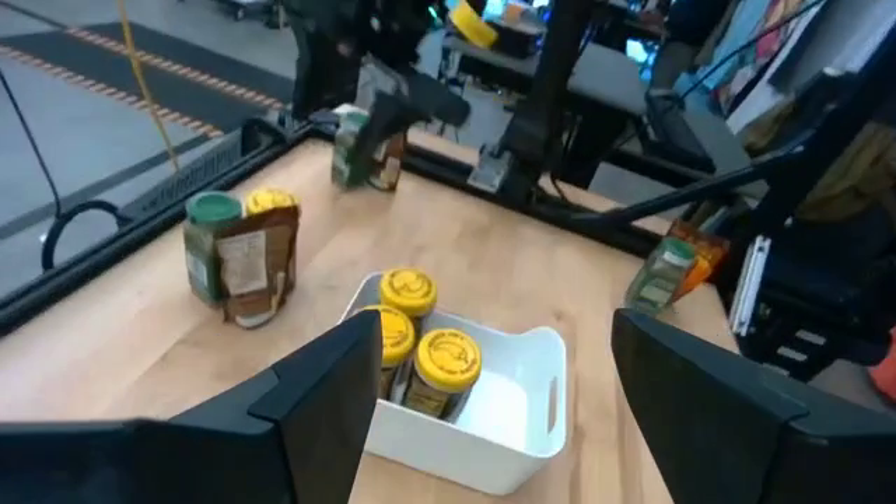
### Trimming the picture from its left side, which would disappear sooner: the yellow-lidded spice jar at (445,373) or the green-lidded jar at (213,207)?
the green-lidded jar

### If this photo were mirrored left-to-right, would the green-lidded jar at (213,207) then appear to the left of the yellow-lidded spice jar at (445,373)?
no

